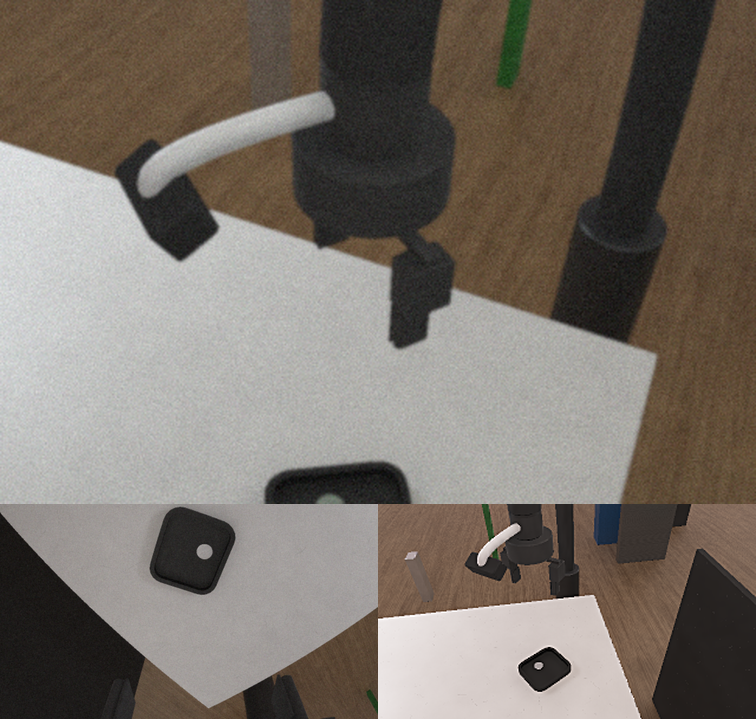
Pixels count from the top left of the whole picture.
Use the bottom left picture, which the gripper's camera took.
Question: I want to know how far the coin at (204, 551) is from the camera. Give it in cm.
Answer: Approximately 32.2 cm.

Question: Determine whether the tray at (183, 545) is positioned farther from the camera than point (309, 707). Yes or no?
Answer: no

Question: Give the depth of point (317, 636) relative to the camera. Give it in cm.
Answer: Point (317, 636) sits about 38.6 cm away.

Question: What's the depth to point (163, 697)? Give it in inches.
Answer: About 58.9 in.

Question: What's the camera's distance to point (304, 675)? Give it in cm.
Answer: 136.0 cm, roughly.

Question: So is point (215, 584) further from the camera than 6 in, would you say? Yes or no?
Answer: yes

